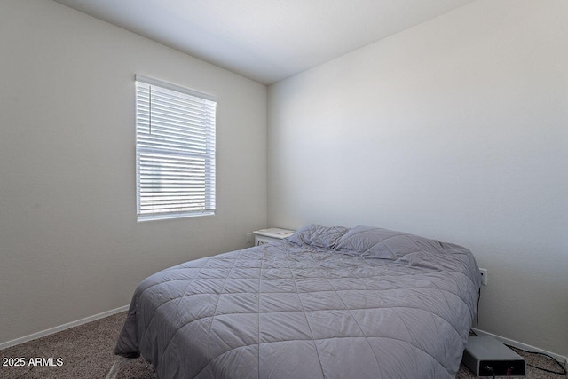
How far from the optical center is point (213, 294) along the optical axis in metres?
1.32

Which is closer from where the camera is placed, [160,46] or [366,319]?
[366,319]

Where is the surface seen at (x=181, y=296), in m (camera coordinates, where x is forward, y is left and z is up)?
(1.31, 0.52, -0.54)

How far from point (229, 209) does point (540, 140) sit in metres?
2.90

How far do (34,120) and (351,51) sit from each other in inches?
113

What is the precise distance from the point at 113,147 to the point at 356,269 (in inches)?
90.1

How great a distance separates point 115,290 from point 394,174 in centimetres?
280

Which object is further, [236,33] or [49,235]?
[236,33]

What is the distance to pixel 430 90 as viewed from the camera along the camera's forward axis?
225 cm

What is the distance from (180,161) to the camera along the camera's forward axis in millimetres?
2816

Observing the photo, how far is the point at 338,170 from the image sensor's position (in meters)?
2.92

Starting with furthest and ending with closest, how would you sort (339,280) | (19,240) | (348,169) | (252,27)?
(348,169) → (252,27) → (19,240) → (339,280)

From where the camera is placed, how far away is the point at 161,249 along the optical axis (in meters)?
2.65

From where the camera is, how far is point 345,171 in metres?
2.86

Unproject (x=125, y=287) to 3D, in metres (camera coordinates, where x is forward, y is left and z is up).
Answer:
(2.42, 1.48, -0.91)

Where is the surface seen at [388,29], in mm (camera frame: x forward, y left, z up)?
(2373, -952, 1459)

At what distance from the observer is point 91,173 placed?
2209 millimetres

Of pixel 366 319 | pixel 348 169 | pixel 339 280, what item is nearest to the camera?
pixel 366 319

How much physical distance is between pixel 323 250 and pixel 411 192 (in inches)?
38.2

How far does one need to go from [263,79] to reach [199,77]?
35.3 inches

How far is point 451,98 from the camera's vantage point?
2.14 meters

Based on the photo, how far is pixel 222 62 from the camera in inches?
117
